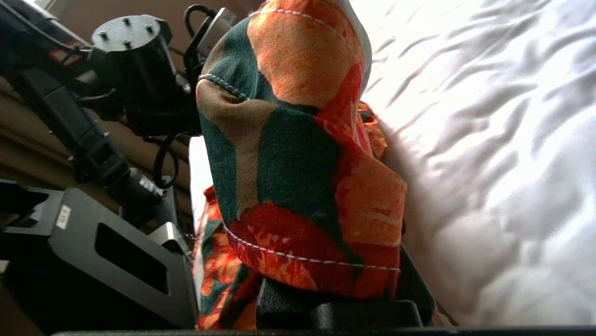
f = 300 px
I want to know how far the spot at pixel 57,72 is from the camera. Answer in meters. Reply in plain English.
The spot at pixel 57,72 sits 0.357 meters from the camera.
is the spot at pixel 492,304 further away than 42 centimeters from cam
no
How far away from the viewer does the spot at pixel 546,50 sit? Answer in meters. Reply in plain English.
The spot at pixel 546,50 has a depth from the camera of 0.322 meters.
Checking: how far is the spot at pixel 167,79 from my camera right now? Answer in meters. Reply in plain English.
The z-distance from the camera to the spot at pixel 167,79 is 0.316 meters.
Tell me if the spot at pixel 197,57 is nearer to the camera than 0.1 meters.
no
